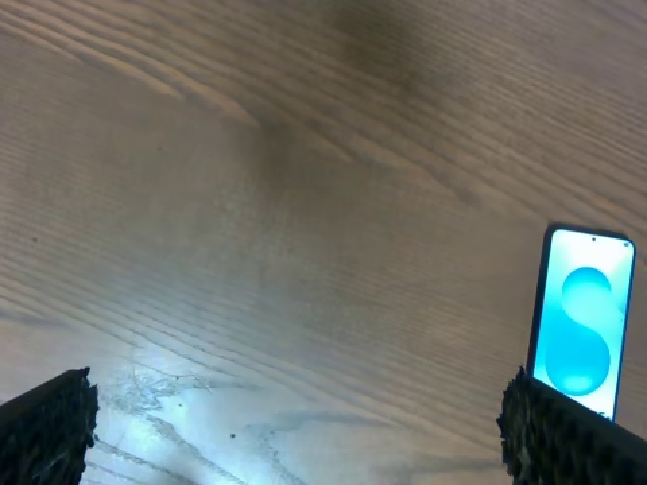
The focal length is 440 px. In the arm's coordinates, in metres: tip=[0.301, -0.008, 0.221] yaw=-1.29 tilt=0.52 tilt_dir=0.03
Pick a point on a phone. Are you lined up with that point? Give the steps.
Phone: pixel (588, 256)
Spot straight below the gripper: (256, 303)
Offset right in the picture ≈ 0.261 m
Offset up in the picture ≈ 0.037 m
Picture right, in the arm's axes = (cos(yaw), sin(yaw)) = (cos(-1.29), sin(-1.29)) = (0.277, -0.961)
Picture up, in the arm's axes = (-sin(yaw), cos(yaw)) = (0.961, 0.277)
Move = offset right × picture right + offset up × picture up = 0.261 × (0.277, -0.961) + 0.037 × (0.961, 0.277) = (0.108, -0.241) m
New position = tip + move = (0.301, -0.008) + (0.108, -0.241) = (0.409, -0.249) m
Length of the move = √(0.108² + (-0.241)²) = 0.264 m
Lined up (within 0.02 m)? 0.264 ≥ 0.02, so no
